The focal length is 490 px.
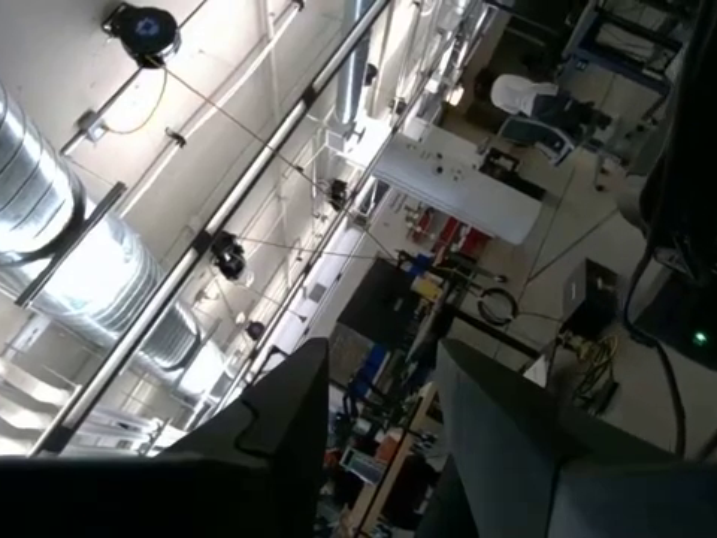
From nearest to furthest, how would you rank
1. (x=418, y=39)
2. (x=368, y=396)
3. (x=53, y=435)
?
(x=53, y=435)
(x=368, y=396)
(x=418, y=39)

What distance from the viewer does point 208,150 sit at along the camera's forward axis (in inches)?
143.24

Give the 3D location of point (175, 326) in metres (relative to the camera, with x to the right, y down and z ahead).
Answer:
(-1.311, 0.411, 3.400)

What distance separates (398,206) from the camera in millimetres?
5531

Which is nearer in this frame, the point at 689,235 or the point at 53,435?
the point at 689,235

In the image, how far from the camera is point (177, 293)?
2.651 meters

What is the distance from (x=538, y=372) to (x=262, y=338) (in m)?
2.688

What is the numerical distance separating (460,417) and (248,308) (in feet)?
16.825

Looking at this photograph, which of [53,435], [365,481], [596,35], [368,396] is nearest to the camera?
[53,435]

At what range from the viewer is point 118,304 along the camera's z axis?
8.392ft

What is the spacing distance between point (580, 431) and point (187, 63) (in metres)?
3.430

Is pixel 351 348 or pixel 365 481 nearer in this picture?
pixel 365 481

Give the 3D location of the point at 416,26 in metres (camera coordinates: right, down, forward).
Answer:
(0.577, -2.467, 4.940)

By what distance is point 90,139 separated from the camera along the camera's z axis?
8.316 ft

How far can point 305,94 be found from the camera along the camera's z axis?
10.520 feet

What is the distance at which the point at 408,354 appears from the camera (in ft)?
10.607

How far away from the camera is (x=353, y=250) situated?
5299mm

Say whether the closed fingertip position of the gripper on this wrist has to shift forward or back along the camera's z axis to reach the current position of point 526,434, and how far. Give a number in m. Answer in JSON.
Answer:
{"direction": "back", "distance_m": 0.043}

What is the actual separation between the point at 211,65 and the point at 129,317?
178.1 cm

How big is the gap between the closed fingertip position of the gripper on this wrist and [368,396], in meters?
3.271

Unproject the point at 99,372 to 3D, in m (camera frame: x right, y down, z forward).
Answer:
(-1.293, 0.517, 2.343)

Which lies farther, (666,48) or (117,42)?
(666,48)

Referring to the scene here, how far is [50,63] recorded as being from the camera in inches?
84.86

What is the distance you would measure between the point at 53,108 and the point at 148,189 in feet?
3.239

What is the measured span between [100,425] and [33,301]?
5.042 feet

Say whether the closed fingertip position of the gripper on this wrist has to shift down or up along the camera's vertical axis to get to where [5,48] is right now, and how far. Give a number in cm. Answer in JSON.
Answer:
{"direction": "up", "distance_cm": 93.4}

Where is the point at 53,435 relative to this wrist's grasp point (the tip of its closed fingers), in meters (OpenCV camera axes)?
(-1.461, 0.772, 2.109)
